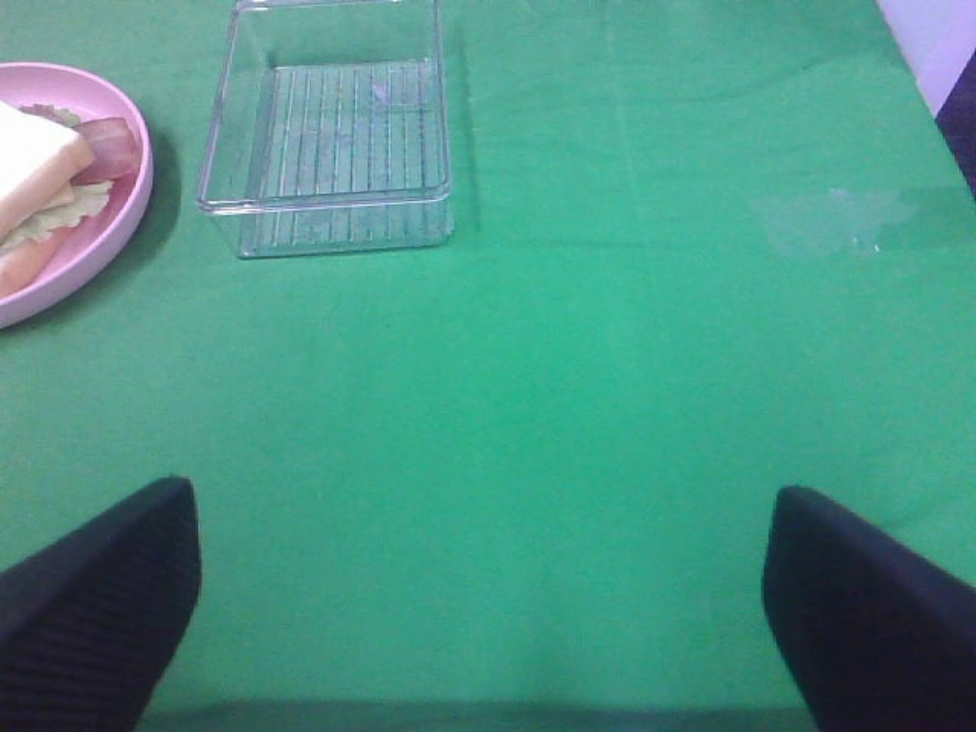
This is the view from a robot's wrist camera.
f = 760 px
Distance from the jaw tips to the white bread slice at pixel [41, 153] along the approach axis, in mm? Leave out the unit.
346

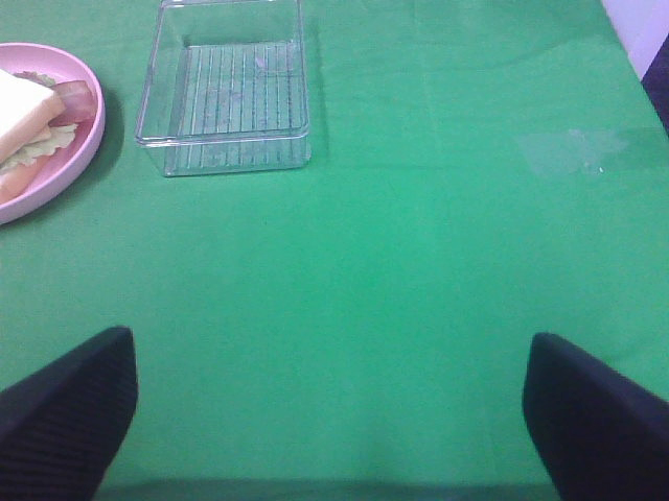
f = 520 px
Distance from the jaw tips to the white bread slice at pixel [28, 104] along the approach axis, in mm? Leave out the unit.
348

